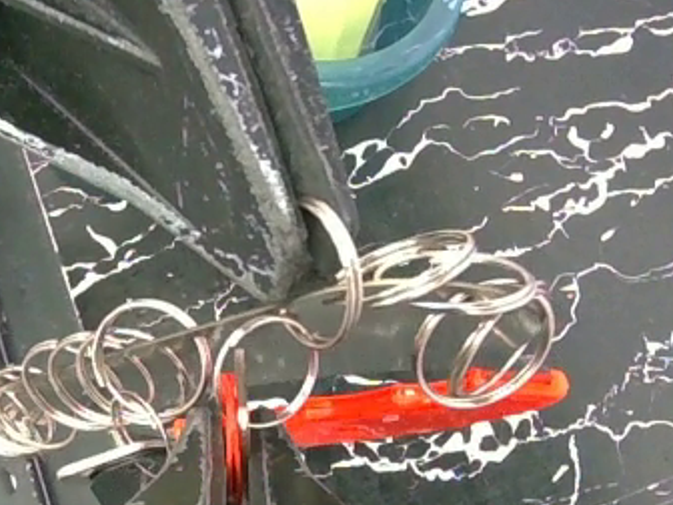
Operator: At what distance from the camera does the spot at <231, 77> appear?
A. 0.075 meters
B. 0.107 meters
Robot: B
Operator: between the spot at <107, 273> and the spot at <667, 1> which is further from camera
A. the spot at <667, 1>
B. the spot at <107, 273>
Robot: A
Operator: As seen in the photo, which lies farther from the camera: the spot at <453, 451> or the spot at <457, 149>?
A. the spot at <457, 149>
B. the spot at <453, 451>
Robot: A
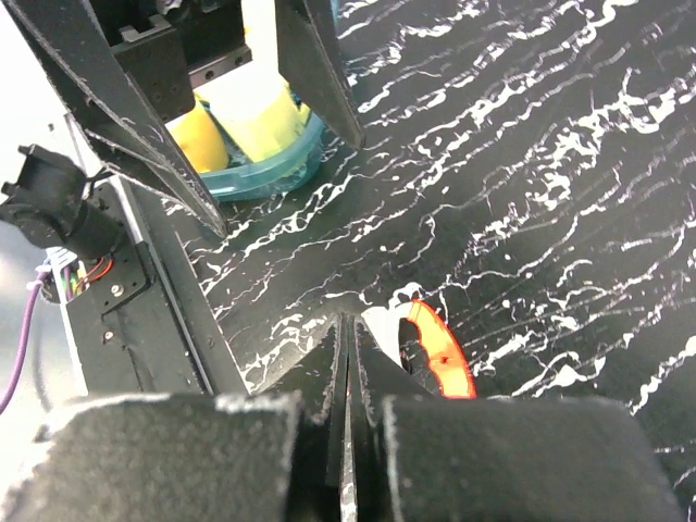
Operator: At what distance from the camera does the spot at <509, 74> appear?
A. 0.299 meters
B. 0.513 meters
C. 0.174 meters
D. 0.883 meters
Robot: B
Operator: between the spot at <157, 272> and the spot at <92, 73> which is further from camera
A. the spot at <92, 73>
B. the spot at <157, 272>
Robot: B
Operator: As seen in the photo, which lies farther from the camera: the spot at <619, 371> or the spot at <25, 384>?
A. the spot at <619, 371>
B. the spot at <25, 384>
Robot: B
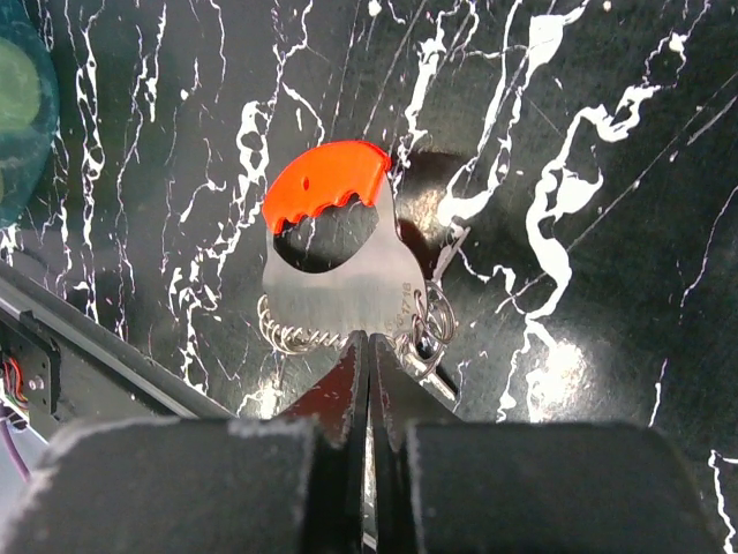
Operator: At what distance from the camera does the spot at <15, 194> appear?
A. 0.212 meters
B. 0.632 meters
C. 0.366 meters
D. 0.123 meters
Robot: C
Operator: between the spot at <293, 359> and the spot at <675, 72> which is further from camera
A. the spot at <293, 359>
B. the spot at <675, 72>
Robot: A
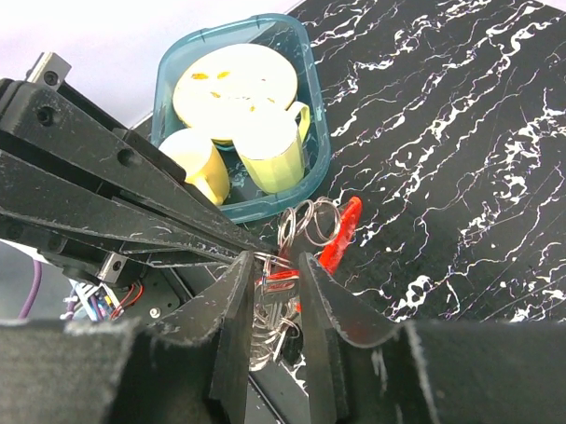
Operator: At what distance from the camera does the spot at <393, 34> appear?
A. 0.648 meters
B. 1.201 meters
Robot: A
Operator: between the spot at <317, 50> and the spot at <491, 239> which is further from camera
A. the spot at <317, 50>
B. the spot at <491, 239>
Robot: A
